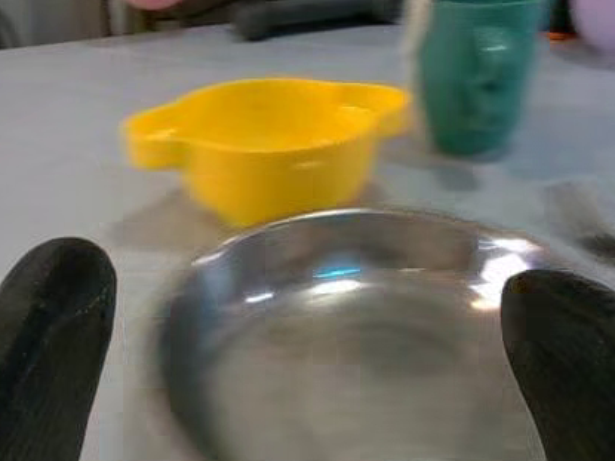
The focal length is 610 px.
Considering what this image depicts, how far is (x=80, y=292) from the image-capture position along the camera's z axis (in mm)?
83

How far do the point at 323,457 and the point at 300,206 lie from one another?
116 mm

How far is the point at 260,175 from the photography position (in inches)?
10.31

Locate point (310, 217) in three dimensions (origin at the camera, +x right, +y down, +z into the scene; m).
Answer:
(0.001, -0.006, 0.261)

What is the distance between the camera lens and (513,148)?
1.322 feet

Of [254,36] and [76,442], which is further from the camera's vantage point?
[254,36]

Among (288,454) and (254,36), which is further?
(254,36)

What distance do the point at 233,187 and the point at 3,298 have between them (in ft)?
0.646

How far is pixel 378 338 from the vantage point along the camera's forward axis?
236 mm

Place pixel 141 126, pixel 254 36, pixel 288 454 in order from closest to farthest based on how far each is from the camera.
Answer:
pixel 288 454
pixel 141 126
pixel 254 36

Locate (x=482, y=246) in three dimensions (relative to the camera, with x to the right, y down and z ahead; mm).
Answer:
(70, 7, 248)

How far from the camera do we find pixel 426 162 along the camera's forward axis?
38.4 centimetres

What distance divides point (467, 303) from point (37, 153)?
315mm

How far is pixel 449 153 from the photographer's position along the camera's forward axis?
15.10 inches

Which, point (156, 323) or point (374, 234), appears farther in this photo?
point (374, 234)

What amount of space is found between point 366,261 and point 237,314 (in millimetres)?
61

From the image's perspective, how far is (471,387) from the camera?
216mm

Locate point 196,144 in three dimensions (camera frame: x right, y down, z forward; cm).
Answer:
(-4.9, -3.8, 26.6)

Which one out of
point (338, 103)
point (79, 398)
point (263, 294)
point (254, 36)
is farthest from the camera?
point (254, 36)

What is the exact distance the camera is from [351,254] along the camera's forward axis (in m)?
0.262

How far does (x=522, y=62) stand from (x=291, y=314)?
0.679 feet

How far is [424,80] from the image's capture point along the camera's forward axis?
0.363 metres

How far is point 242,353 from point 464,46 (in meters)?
0.213
